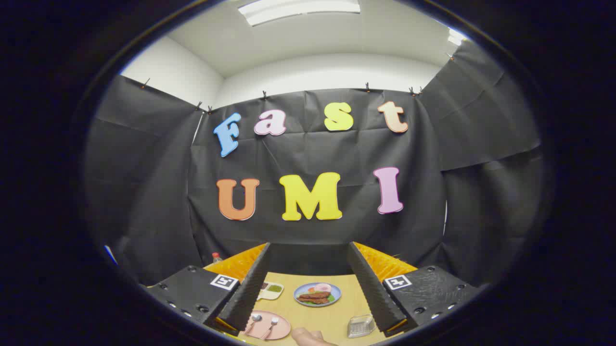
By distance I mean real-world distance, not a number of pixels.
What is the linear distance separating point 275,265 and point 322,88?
1.511 m

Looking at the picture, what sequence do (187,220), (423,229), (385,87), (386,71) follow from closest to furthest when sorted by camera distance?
1. (423,229)
2. (187,220)
3. (385,87)
4. (386,71)

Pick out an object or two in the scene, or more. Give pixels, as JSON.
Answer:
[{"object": "pink plate", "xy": [281, 331]}, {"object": "wire cutlery holder", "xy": [361, 326]}, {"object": "ceiling", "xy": [308, 38]}, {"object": "spoon", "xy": [254, 319]}, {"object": "table", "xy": [313, 315]}]

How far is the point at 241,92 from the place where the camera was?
1.719 meters

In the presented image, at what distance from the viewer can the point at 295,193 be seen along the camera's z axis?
877 mm

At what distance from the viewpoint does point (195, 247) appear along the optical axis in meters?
0.787

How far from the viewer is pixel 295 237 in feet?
2.670

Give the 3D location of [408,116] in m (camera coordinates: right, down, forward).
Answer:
(0.704, -0.505, 0.895)

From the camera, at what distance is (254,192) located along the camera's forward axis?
90.4 cm

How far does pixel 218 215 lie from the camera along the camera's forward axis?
881 mm

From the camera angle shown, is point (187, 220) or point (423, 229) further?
point (187, 220)

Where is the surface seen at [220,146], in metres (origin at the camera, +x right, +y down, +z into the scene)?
(-0.716, -0.265, 1.037)

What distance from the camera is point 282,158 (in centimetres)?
93.9

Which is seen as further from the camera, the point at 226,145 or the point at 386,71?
the point at 386,71

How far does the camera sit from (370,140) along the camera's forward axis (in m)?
0.893

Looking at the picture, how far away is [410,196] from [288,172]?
2.483 ft

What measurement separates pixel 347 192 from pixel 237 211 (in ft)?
2.273

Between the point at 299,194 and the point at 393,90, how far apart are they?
1.259 metres
